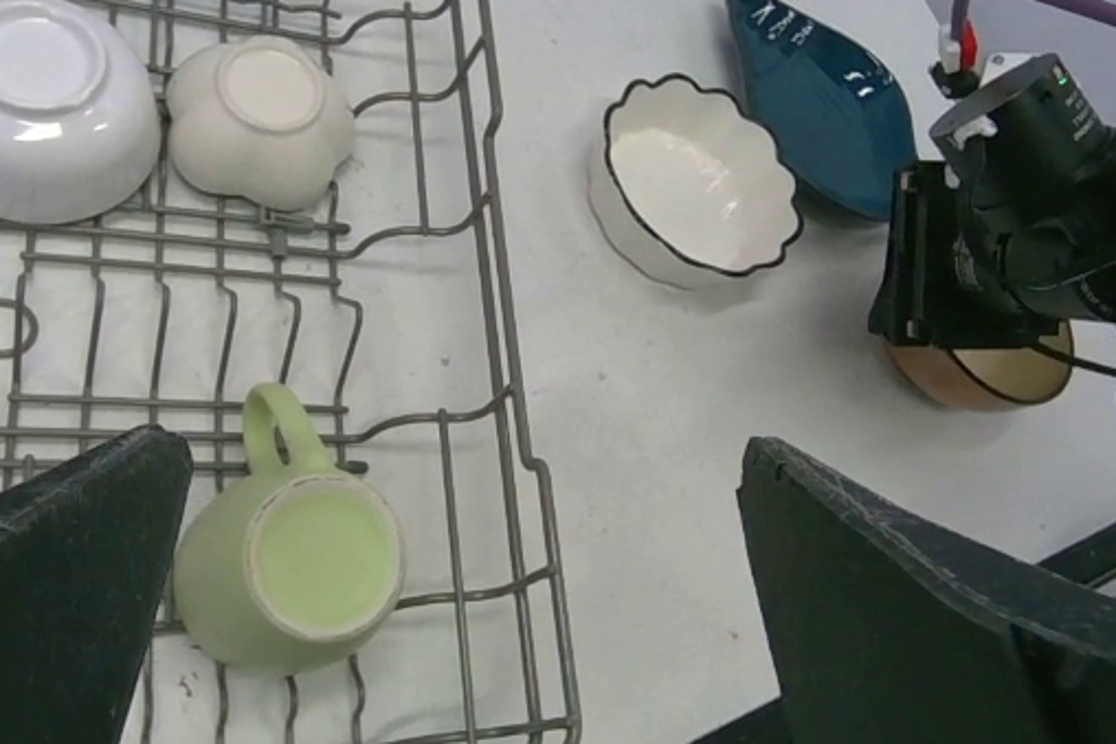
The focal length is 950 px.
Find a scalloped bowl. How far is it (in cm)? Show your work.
Position in the image: (686, 176)
Endpoints: (610, 109), (768, 267)
Apparent size = sqrt((768 - 610)^2 + (267 - 109)^2) = 223 px
True size ≈ 13.7 cm
Depth = focal length * true size / apparent size = 950 * 13.7 / 223 = 58.4 cm
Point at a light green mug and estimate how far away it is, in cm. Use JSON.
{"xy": [293, 556], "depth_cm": 32.2}
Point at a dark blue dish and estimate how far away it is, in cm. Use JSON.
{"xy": [822, 93], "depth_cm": 69.2}
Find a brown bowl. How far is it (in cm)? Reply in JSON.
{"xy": [985, 380], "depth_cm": 62.2}
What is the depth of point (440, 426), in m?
0.488
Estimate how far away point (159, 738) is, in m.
0.382
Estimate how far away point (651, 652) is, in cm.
48.5
